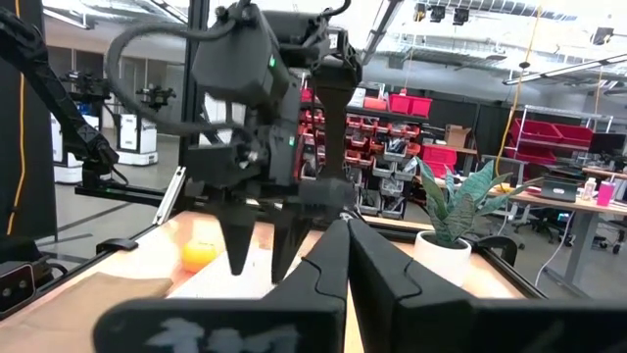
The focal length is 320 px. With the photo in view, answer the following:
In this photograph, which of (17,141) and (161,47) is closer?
(17,141)

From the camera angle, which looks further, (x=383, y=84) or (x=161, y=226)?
(x=383, y=84)

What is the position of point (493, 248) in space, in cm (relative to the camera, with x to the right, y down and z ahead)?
(42.8, 17.0, 75.5)

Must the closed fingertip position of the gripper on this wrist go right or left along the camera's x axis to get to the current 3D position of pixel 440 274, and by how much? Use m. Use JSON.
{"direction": "right", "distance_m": 0.211}

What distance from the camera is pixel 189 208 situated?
772mm

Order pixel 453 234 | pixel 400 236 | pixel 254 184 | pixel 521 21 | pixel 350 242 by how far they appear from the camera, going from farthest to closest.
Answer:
pixel 521 21, pixel 400 236, pixel 453 234, pixel 254 184, pixel 350 242

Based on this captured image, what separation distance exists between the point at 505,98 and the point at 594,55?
1210 millimetres

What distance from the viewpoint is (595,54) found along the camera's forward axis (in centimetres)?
433.1

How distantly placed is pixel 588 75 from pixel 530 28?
1.185 metres

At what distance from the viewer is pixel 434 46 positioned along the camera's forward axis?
15.192 feet

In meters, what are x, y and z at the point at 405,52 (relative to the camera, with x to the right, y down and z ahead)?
(1.342, -1.864, 4.700)

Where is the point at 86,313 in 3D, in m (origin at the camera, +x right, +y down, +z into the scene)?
(-0.260, 0.154, 0.357)

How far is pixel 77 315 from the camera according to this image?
1.155ft

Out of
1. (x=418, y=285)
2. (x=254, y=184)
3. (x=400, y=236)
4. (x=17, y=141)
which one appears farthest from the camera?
(x=17, y=141)

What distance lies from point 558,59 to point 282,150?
568.5 cm

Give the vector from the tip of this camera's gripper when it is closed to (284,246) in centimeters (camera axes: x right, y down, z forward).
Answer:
(-3.9, 4.5, 18.6)

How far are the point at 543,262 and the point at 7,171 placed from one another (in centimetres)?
431.2

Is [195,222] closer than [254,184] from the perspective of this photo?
No

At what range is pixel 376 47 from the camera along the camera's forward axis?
469.4 cm

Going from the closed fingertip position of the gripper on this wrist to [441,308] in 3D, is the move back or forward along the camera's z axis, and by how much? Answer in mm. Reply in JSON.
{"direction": "back", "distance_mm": 67}

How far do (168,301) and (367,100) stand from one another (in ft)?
7.910

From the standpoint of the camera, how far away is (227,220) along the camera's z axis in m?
0.317

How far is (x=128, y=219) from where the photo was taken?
277.0 cm

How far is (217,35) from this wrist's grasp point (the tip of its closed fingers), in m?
0.200

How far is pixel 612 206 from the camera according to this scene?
7.695ft

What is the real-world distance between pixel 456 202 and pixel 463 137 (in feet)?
11.233

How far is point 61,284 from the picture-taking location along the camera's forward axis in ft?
1.348
